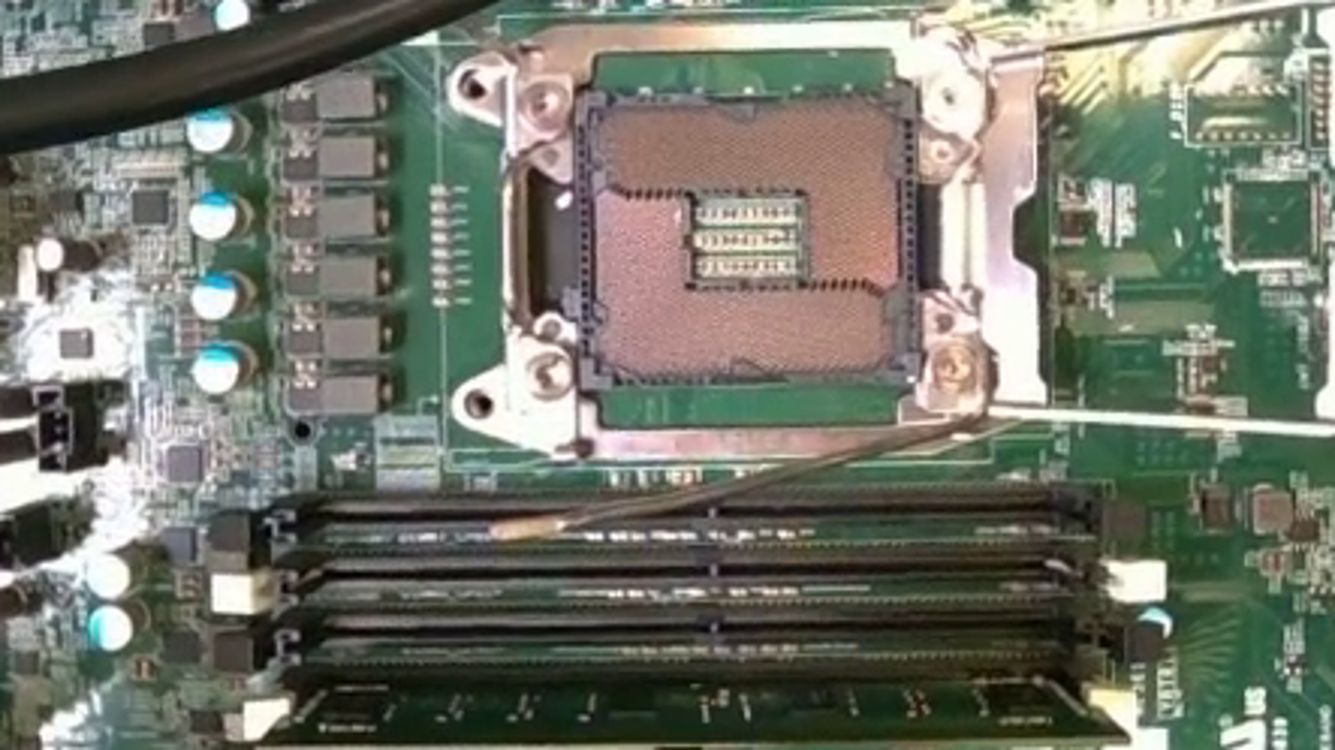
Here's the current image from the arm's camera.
The distance from the camera to the CPU socket at pixel (718,230) is 21.0 cm.
Measured across, the CPU socket at pixel (718,230) comes to 5.8 cm.
In camera coordinates, the white end clips at pixel (248,591) has a depth of 19.4 cm.
